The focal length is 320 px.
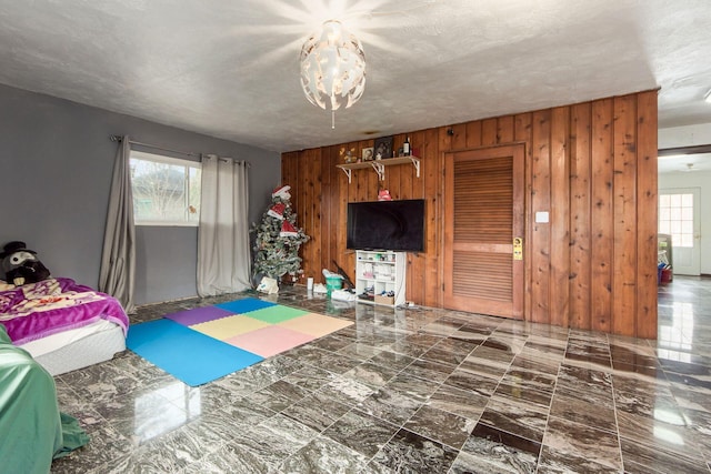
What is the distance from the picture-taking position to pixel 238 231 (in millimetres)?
5398

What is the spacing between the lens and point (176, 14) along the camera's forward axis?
7.11ft

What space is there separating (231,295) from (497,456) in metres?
4.48

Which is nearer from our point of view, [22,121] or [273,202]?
[22,121]

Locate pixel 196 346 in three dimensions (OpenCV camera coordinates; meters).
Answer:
(-1.48, 1.02, 2.97)

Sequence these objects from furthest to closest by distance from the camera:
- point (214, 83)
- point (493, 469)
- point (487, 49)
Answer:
point (214, 83)
point (487, 49)
point (493, 469)

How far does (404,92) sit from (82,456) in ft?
12.0

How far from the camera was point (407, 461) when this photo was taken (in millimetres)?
1531

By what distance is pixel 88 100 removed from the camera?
3.66 m

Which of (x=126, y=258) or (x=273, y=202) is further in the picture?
(x=273, y=202)

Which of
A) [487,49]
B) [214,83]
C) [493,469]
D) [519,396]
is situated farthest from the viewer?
[214,83]

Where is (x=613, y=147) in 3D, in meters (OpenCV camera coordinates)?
(2.77, -0.96, 3.42)

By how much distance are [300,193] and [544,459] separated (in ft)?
17.1

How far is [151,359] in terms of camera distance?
2.70 metres

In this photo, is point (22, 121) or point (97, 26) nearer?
point (97, 26)

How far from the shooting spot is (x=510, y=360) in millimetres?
2717

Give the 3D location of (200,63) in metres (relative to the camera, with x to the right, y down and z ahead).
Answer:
(-1.37, -1.53, 2.82)

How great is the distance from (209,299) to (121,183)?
1966 mm

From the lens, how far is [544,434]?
1742 millimetres

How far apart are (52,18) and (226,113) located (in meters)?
1.89

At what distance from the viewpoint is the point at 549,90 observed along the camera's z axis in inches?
129

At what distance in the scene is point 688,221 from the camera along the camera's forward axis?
7.66 meters

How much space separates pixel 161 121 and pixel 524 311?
5359 mm
